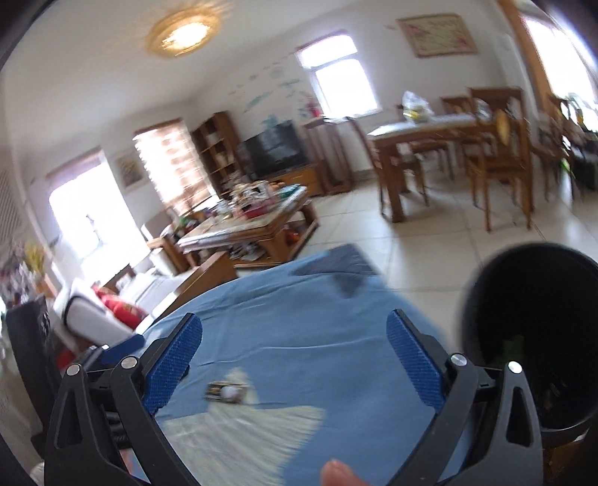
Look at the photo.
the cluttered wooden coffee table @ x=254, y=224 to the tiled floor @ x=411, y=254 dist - 3.8 feet
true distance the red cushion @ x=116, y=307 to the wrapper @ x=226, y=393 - 3.4 feet
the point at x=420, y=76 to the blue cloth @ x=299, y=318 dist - 10.9 feet
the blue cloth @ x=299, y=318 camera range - 1.0 feet
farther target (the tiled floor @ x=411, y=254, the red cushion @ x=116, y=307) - the tiled floor
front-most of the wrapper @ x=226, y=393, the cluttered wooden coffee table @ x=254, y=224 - the wrapper
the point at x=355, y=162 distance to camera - 10.1 feet
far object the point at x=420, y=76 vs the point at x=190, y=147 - the point at x=190, y=147
